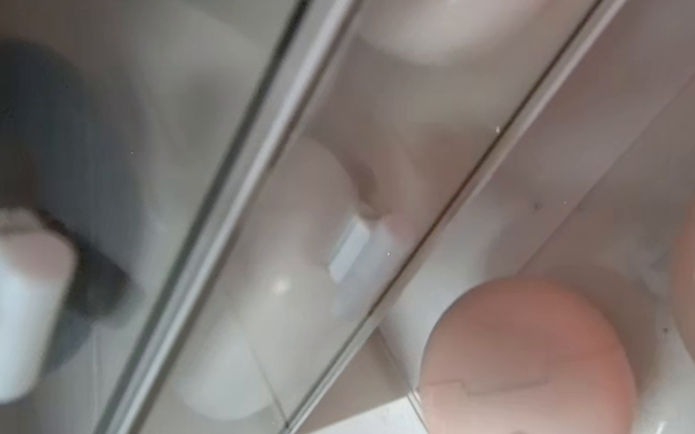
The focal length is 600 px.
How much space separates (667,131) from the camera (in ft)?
0.42

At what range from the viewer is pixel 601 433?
0.12 meters

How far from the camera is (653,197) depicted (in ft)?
0.43

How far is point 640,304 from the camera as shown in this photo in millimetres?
134

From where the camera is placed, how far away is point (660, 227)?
5.08 inches
